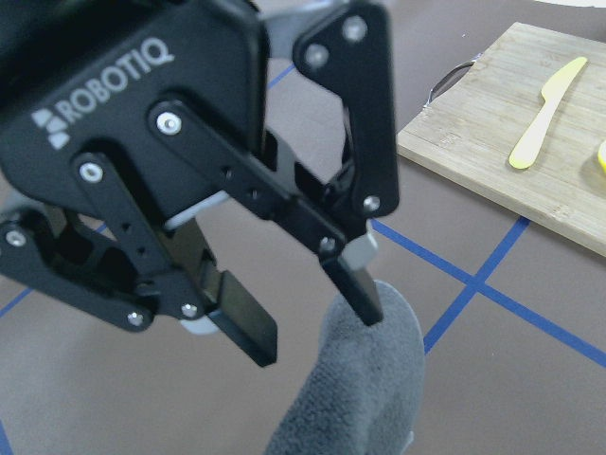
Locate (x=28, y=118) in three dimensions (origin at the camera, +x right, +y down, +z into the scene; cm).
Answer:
(-6.9, -2.7, 10.9)

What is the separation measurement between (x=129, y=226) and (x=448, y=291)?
1.031 feet

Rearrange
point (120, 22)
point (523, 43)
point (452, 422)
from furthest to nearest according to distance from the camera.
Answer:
point (523, 43) → point (452, 422) → point (120, 22)

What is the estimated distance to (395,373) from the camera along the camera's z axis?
184 mm

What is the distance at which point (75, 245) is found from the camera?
143mm

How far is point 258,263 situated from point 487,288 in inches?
8.67

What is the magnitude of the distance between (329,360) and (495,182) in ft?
1.011

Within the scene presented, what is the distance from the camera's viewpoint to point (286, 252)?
0.456m

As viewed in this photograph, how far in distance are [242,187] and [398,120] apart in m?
0.437

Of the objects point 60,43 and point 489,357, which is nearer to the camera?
point 60,43

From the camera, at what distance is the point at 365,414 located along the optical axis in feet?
0.544

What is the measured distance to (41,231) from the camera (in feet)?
0.428

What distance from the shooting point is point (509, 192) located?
40.4 cm

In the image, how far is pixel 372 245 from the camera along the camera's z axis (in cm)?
14.3

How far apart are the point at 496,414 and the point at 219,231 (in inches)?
12.83

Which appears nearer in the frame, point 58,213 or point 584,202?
point 58,213

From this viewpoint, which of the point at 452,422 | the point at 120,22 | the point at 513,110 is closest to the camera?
the point at 120,22

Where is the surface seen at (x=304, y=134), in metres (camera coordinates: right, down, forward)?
(0.000, -0.117, 0.556)

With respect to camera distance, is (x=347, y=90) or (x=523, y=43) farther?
(x=523, y=43)

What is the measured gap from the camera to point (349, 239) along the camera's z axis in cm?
14.0

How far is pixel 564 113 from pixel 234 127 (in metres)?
0.436

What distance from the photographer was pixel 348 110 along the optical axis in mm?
115

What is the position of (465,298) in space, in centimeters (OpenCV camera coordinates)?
(13.8, 6.2, 37.4)
